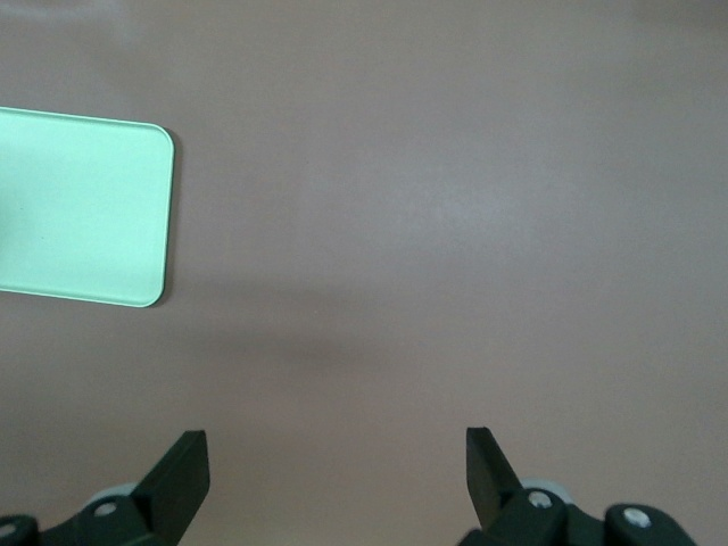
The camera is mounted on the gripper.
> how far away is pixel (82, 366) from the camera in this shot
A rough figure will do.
0.66 metres
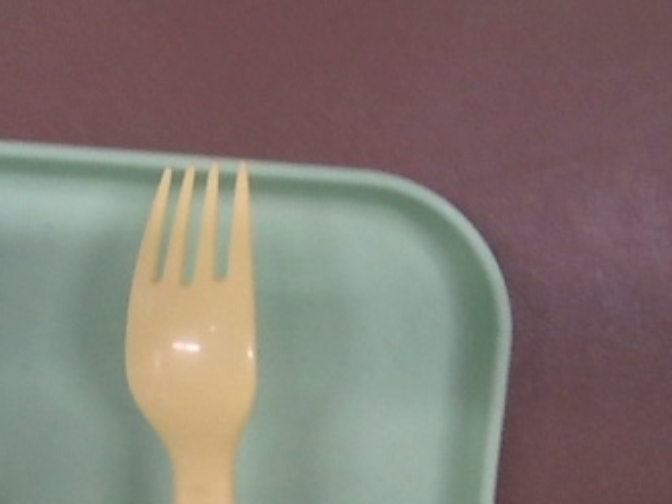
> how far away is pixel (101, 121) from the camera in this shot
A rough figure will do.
0.18 metres
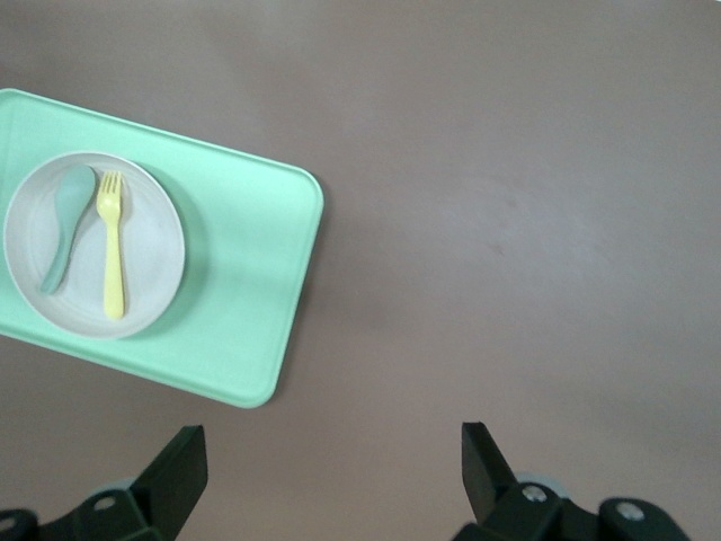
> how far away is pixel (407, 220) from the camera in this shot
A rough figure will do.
0.45 metres
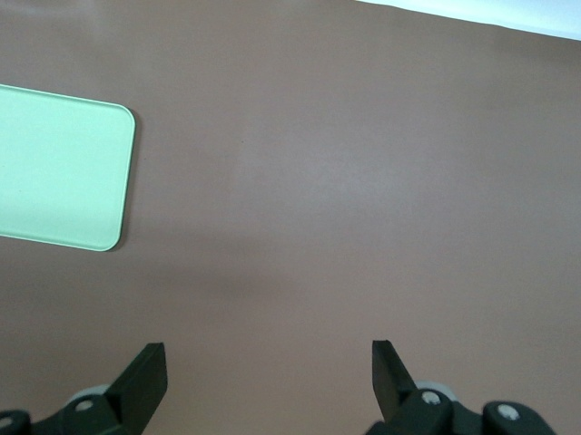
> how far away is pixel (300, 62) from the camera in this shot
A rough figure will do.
0.62 metres
